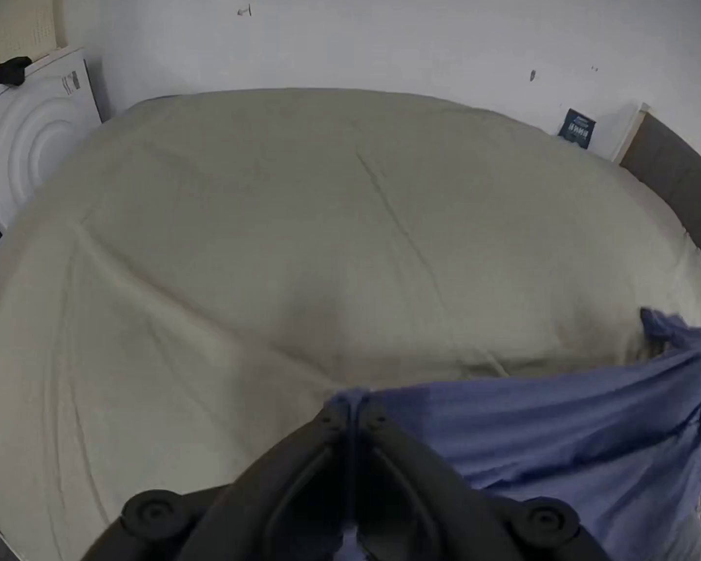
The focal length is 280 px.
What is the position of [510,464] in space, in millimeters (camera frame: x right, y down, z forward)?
(121, 138, 156)

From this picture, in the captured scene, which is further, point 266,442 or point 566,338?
point 566,338

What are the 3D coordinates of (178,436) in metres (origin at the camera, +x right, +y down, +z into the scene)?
(-0.138, 0.123, 0.171)

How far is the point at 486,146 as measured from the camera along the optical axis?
20.91 inches

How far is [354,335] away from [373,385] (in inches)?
1.83

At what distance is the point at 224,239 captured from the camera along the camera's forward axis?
11.60 inches

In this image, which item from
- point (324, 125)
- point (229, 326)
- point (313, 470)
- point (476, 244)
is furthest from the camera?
point (324, 125)

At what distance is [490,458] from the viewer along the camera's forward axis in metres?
0.156

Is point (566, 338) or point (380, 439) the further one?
point (566, 338)

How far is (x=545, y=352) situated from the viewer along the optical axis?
23.5 cm

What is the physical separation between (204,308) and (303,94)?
0.716 m

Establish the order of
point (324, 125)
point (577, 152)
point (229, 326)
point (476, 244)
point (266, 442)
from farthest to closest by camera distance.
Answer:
point (577, 152)
point (324, 125)
point (476, 244)
point (229, 326)
point (266, 442)

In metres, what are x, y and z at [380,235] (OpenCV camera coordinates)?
(0.034, -0.052, 0.313)

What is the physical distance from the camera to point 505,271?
29.6cm

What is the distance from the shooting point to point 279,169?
0.390 m

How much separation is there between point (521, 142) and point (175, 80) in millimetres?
1154

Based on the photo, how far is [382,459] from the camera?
73 millimetres

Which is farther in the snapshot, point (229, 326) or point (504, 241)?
point (504, 241)

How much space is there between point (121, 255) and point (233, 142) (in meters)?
0.298

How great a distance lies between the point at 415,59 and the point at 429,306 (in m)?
0.872

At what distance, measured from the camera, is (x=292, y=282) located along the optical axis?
265 mm

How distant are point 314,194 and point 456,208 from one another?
195 mm

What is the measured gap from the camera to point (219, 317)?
9.32 inches
